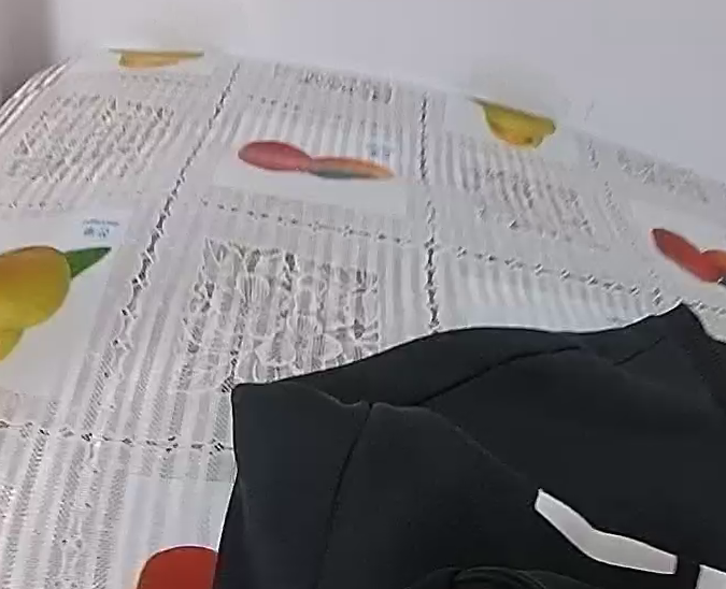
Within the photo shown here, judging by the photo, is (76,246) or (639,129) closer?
(76,246)

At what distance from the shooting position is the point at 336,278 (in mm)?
282

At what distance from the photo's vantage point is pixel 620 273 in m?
0.329

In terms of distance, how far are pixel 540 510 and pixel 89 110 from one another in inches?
12.71

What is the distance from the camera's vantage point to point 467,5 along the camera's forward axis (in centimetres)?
41.4

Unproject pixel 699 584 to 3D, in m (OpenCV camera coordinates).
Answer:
(0.110, 0.094, 0.182)

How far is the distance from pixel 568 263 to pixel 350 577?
21.2 centimetres

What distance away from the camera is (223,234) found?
28.9 cm

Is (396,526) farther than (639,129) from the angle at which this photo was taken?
No

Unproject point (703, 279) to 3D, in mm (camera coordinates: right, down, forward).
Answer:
(196, -15, 351)

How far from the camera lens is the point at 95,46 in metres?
0.426

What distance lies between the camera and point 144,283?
0.850 ft

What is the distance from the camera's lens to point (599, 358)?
0.831ft

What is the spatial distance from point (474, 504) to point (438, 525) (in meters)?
0.014

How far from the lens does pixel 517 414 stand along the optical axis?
0.752 ft

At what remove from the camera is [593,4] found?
0.406 m

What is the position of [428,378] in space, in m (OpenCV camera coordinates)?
(0.023, 0.030, 0.235)

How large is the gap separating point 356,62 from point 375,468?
33.2cm

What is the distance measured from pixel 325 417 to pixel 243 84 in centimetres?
27.5

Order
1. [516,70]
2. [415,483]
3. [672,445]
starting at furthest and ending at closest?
1. [516,70]
2. [672,445]
3. [415,483]

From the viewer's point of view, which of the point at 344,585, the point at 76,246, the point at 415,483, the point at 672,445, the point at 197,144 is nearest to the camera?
the point at 344,585

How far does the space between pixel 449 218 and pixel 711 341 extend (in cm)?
14.5

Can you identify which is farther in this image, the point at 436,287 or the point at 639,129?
the point at 639,129
